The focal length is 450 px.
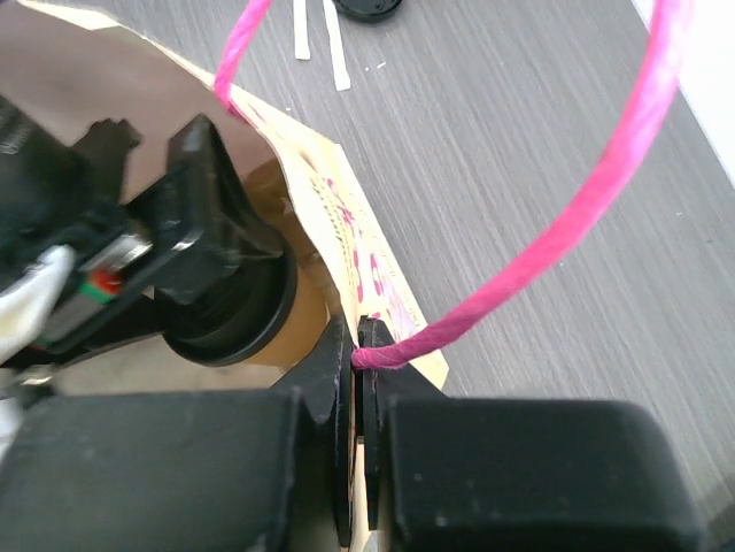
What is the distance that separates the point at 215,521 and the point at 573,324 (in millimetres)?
486

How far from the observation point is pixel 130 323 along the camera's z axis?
22.7 centimetres

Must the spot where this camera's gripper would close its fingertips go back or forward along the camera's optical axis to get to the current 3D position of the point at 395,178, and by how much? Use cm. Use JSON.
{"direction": "forward", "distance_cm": 32.1}

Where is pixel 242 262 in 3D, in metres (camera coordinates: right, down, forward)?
(-0.068, -0.007, 0.241)

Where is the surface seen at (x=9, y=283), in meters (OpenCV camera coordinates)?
(-0.098, 0.002, 0.121)

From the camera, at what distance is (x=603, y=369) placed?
45.7 centimetres

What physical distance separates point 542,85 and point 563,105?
0.110 feet

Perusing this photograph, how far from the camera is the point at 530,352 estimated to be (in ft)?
1.474

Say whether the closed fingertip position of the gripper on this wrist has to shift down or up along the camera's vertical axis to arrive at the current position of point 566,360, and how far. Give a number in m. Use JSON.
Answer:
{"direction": "down", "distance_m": 0.068}

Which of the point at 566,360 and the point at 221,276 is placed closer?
the point at 221,276

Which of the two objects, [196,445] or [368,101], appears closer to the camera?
[196,445]

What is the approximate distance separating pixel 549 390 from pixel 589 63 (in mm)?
399

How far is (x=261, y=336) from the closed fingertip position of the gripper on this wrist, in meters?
0.107

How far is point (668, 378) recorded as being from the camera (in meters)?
0.466

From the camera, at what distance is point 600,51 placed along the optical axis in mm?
555

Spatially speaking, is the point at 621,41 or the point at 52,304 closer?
the point at 52,304

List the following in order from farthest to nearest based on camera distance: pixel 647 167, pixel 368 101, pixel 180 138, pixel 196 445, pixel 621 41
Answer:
pixel 621 41 > pixel 647 167 > pixel 368 101 > pixel 180 138 > pixel 196 445

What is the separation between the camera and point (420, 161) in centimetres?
48.0

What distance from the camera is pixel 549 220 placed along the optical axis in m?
0.488

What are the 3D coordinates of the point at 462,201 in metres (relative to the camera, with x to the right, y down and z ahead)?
(0.098, -0.078, 0.477)

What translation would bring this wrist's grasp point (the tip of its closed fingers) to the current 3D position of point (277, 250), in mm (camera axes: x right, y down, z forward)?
(-47, -32, 94)

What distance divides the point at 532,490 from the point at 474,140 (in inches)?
19.87

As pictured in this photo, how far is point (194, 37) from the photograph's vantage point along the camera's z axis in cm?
47.3

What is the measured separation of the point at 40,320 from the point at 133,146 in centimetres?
8.6

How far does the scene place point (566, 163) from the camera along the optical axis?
20.02 inches

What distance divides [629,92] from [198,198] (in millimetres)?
585

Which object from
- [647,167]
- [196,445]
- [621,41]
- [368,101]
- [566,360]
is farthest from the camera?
[621,41]
